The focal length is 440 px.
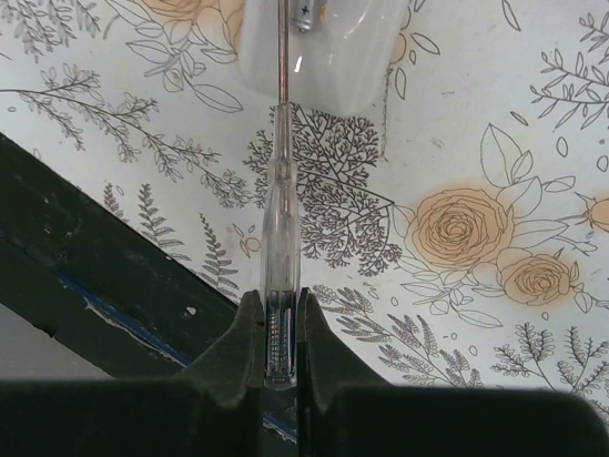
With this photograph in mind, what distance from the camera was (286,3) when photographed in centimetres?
13.7

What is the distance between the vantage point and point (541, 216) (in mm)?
171

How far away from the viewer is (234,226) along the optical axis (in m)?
0.201

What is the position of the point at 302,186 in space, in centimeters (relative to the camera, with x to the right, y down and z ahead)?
(-0.1, -1.7, 18.4)

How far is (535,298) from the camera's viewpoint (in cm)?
19.0

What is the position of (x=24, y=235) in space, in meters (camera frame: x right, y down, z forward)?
(-0.156, 0.004, 0.235)

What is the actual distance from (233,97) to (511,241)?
0.410 feet

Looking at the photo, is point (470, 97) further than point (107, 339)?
No

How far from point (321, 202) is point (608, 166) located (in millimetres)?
105

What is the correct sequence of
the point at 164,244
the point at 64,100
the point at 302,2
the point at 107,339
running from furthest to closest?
the point at 107,339
the point at 164,244
the point at 64,100
the point at 302,2

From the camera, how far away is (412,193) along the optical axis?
0.176 m

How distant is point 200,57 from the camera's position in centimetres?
16.4

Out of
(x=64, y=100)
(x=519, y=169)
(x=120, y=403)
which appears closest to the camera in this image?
(x=120, y=403)

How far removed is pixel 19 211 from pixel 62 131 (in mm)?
66

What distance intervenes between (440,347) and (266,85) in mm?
148

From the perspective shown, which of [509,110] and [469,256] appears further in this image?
[469,256]

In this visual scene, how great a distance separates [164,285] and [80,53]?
0.119m

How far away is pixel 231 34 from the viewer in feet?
0.520

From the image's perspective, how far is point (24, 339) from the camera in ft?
0.931

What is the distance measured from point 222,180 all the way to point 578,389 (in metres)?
0.198

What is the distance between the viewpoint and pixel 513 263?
0.603ft

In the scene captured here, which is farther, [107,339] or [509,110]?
[107,339]

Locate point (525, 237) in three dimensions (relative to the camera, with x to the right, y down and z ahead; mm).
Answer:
(88, 4, 177)
